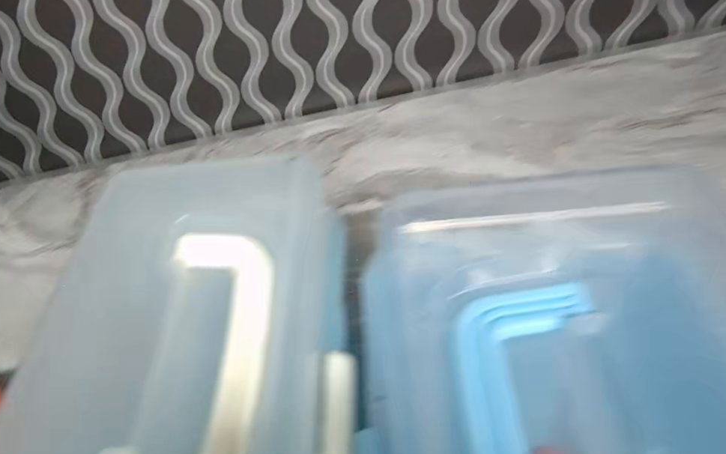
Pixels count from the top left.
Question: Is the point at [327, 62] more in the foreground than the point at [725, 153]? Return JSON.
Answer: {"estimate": false}

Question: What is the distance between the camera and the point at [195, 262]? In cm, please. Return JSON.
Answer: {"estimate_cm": 23.0}

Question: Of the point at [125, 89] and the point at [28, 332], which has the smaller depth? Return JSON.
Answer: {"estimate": "point at [28, 332]"}

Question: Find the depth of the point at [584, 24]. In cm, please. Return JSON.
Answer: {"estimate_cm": 56.3}

